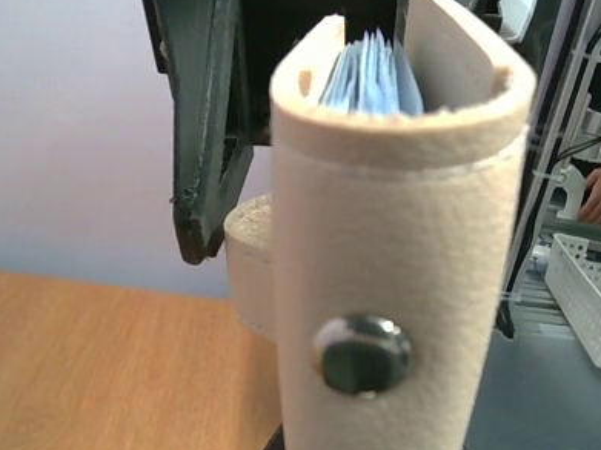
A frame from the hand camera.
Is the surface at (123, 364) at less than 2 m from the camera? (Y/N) Y.
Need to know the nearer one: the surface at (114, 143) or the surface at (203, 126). The surface at (203, 126).
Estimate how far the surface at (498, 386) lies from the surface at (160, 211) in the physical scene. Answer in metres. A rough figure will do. Approx. 0.46 m.
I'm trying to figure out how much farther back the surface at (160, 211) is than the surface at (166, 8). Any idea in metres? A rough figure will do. Approx. 0.63 m.
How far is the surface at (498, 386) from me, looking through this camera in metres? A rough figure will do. Approx. 0.69 m.
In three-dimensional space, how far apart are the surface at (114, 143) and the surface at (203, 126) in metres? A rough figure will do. Approx. 0.65 m.
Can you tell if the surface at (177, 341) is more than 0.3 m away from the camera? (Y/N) Y.
